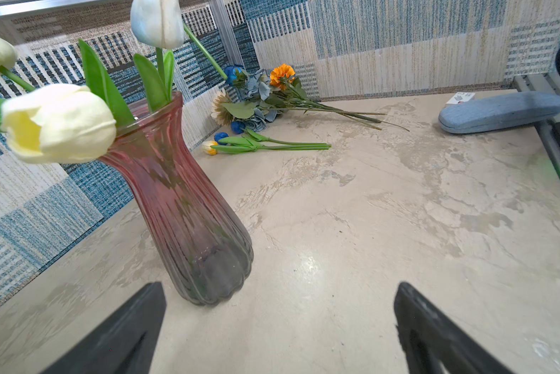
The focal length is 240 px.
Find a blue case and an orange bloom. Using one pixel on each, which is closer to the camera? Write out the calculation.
Blue case: at (515, 109), depth ~ 36.6 cm
Orange bloom: at (284, 70), depth ~ 64.6 cm
Comparison: 36.6 < 64.6
Closer: blue case
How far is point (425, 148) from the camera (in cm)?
40.2
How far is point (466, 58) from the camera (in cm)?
52.9
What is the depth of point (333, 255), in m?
0.290
